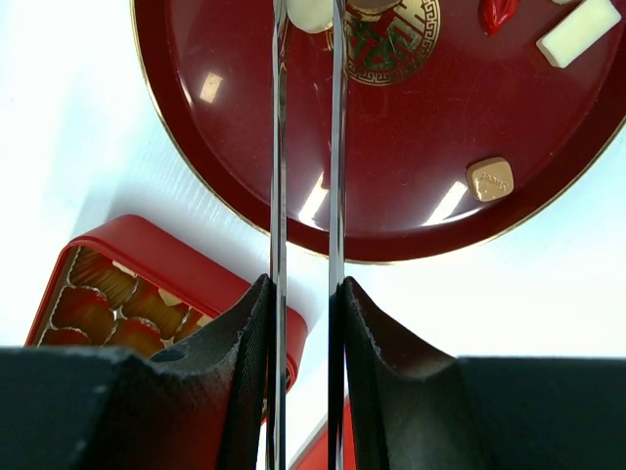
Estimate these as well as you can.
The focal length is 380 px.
Query: In this frame, does nudging the glossy round-cornered red lid near (448, 97) right put more distance between it and the gripper?
Result: yes
Query: The glossy round-cornered red lid near (448, 97) is the target. Which way does the red box near (85, 281) have to move in the image to reach it, right or left?
Result: right
Query: In the displayed image, does the glossy round-cornered red lid near (448, 97) lie down or up relative to the red box near (85, 281)?
Result: up
